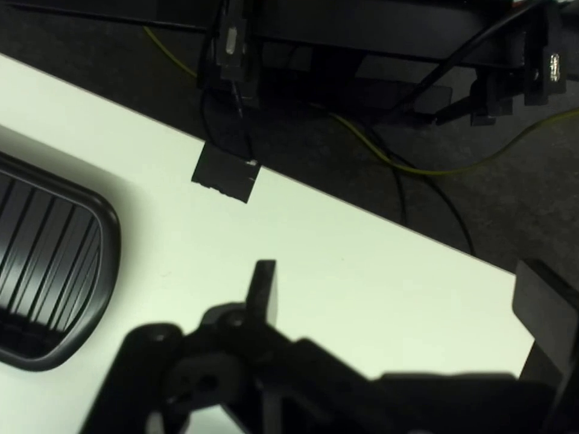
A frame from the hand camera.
> The surface at <575, 410> and the surface at <456, 229>: distance?
~119 centimeters
> Say which is nearer to the lens: the surface at <543, 62> or the surface at <575, 410>.
the surface at <575, 410>
> From where this photo was taken, how far away is the surface at <456, 229>?
~119 centimeters
